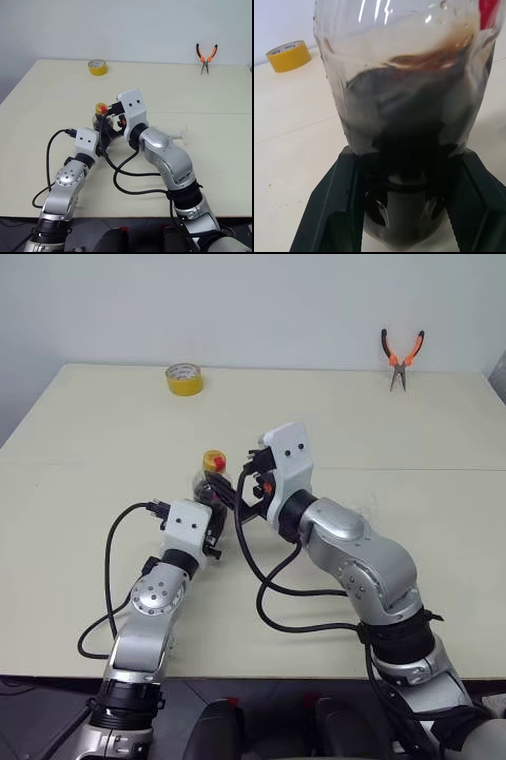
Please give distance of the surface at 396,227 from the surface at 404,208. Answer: Somewhere around 1.2 cm.
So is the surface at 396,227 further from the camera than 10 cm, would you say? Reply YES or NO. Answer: NO
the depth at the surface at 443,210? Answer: It's 8.5 cm away.
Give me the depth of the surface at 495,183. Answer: That's 6.5 cm.
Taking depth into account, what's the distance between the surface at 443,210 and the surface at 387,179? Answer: My estimate is 3.2 cm.
